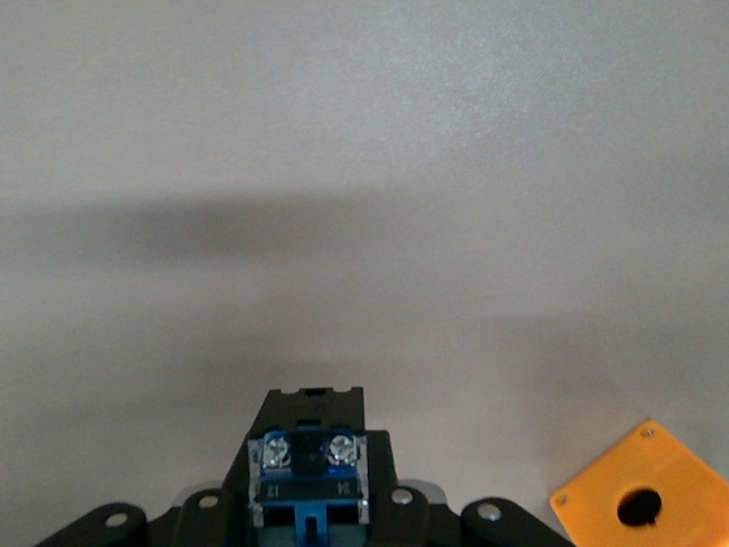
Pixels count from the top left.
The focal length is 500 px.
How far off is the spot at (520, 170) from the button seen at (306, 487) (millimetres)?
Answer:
Straight line: 175 mm.
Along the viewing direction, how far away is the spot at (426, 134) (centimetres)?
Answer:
Roughly 23.1 cm from the viewpoint.
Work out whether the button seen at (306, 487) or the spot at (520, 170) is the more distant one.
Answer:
The spot at (520, 170) is farther.
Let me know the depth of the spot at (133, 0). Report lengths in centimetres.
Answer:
The camera is 21.2 cm from the spot at (133, 0).
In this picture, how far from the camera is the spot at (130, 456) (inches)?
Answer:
Estimated at 10.2 in.
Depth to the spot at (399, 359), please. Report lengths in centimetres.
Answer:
About 25.5 cm from the camera.
